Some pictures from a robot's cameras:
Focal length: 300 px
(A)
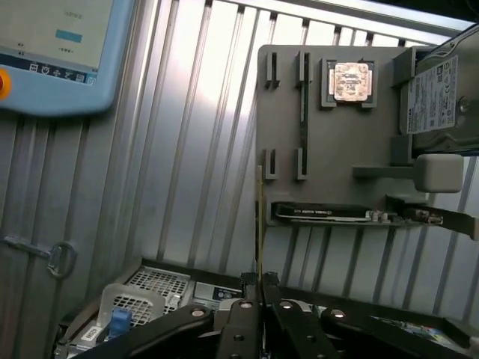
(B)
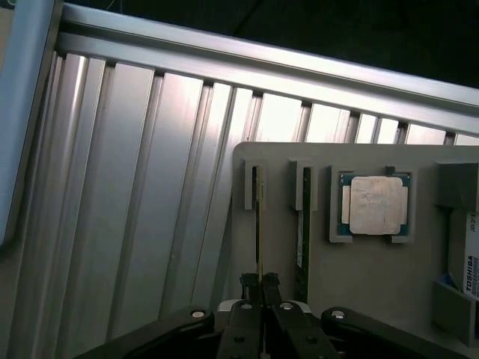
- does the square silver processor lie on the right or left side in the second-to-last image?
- Right.
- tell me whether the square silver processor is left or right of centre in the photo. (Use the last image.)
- Right.
